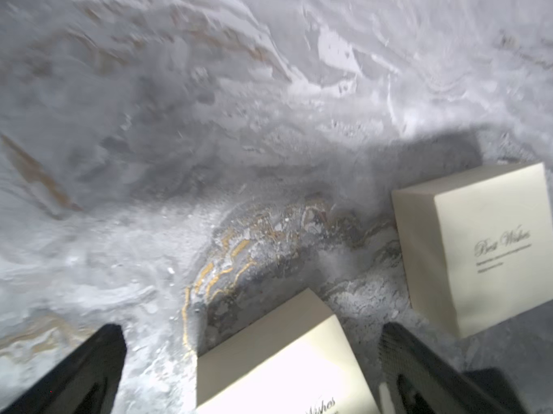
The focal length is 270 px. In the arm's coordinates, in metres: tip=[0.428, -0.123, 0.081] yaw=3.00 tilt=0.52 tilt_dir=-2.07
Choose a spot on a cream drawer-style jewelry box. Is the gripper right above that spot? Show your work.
Cream drawer-style jewelry box: at (474, 219)
Spot straight below the gripper: (231, 278)
Gap right in the picture ≈ 0.135 m
Gap up in the picture ≈ 0.033 m
Picture right, in the arm's axes = (cos(yaw), sin(yaw)) = (cos(3.00), sin(3.00)) = (-0.990, 0.141)
Picture up, in the arm's axes = (-sin(yaw), cos(yaw)) = (-0.141, -0.990)
Move = gap right * picture right + gap up * picture up = 0.135 * (-0.990, 0.141) + 0.033 * (-0.141, -0.990) = (-0.138, -0.014) m
Goal = tip + move = (0.428, -0.123) + (-0.138, -0.014) = (0.290, -0.137) m
Distance to move = sqrt((-0.138)^2 + (-0.014)^2) = 0.139 m
Lined up (within 0.02 m)? 0.139 >= 0.02, so no
